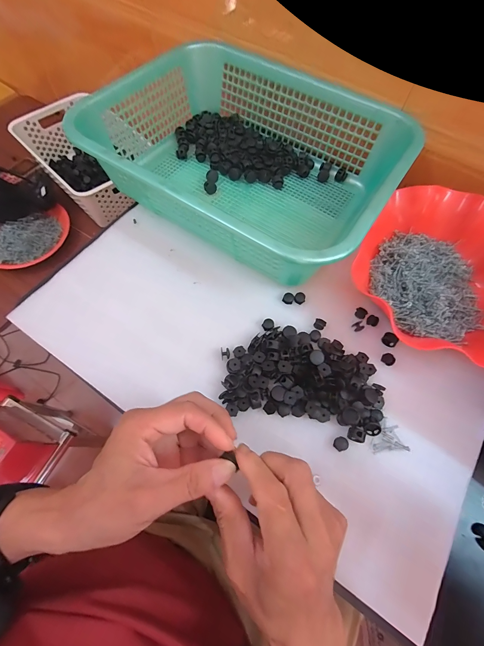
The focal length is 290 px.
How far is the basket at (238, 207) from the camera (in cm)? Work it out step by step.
Edge pixels: (86, 96), (355, 250)
Physical span ≈ 42.0 cm
Span in the image = √((355 - 86)² + (250 - 96)²) = 310 px
Depth = focal length · physical span / span in the image = 290 · 42.0 / 310 = 39.3 cm
